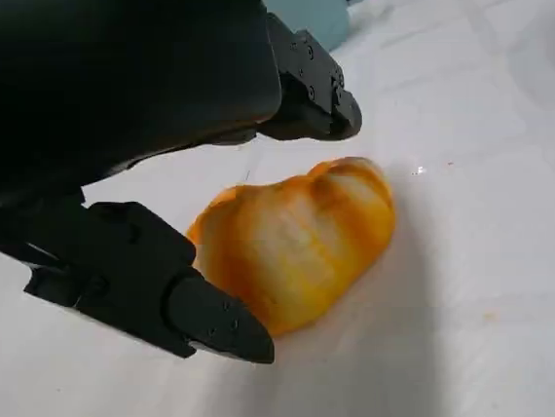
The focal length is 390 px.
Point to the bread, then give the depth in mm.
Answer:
(297,237), 147 mm

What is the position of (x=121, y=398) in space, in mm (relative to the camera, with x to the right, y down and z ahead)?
(-77, 94, 188)

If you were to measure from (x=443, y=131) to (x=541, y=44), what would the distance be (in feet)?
0.30

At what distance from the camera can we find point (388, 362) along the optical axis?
0.14 m

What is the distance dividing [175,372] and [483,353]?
135 mm

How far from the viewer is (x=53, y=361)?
23.5 cm

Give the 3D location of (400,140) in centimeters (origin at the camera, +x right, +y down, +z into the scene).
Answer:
(7.4, -4.1, 23.0)

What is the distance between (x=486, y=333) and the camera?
130mm

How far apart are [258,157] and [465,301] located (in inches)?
7.66

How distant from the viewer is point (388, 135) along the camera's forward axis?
0.786 feet

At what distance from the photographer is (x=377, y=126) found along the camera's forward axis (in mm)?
252

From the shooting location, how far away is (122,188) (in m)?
0.38

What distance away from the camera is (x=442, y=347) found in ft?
0.44

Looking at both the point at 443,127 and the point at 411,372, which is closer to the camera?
the point at 411,372

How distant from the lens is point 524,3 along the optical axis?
0.28 metres

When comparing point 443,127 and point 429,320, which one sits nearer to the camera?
point 429,320

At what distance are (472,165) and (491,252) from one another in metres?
0.06

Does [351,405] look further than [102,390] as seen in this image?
No
